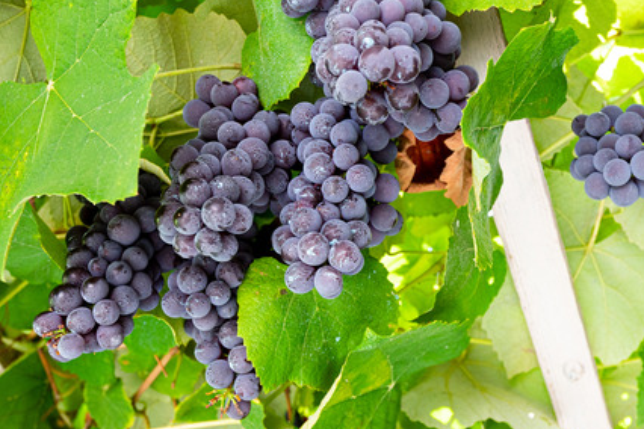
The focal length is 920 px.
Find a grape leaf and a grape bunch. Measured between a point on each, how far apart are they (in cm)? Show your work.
Grape leaf: pixel (70, 101), depth ~ 54.5 cm
Grape bunch: pixel (333, 201), depth ~ 54.4 cm
Gap across the image ~ 16.7 cm
Depth gap = 54.5 - 54.4 = 0.1 cm
Straight-line distance = sqrt(gap across the image**2 + depth gap**2) = sqrt(16.7**2 + 0.1**2) = 16.7 cm
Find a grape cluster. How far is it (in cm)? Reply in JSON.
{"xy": [375, 21], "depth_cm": 50.7}
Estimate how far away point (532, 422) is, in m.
0.80
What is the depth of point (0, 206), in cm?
55.4
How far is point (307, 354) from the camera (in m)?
0.60
